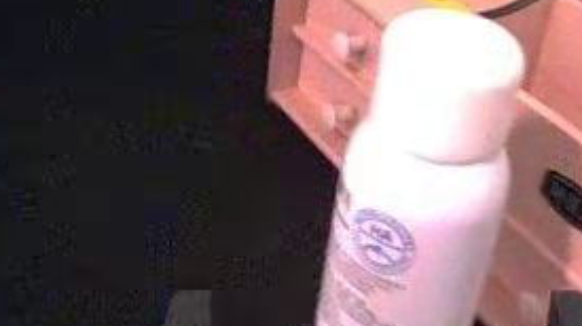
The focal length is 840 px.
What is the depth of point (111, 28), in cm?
49.1
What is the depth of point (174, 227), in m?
0.346
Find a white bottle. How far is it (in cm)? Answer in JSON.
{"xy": [424, 170], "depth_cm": 20.1}
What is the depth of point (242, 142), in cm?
40.6
